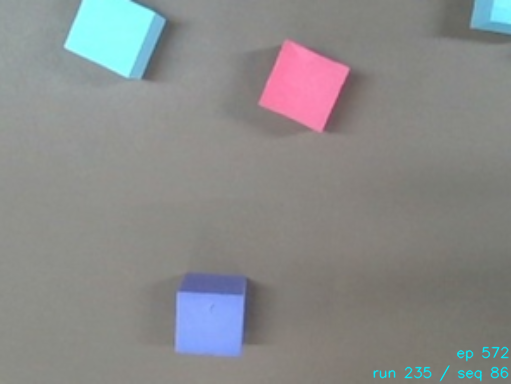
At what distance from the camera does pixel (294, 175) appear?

It's about 0.631 metres away.

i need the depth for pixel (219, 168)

Pixel (219, 168) sits about 0.632 metres away.

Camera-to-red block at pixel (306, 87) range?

I'd estimate 0.558 metres.

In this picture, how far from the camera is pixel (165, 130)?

The depth is 0.628 metres.

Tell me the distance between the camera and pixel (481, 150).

Its depth is about 0.622 metres.

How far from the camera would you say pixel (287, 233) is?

Roughly 0.639 metres.

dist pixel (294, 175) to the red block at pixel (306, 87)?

Around 0.103 metres, point to point.

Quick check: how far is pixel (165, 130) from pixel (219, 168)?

0.063 metres

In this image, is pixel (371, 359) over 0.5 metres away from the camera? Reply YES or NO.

YES.

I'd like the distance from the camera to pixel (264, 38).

Somewhere near 0.614 metres.

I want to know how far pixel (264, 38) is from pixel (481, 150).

0.229 metres

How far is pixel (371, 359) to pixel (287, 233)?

Roughly 0.154 metres.

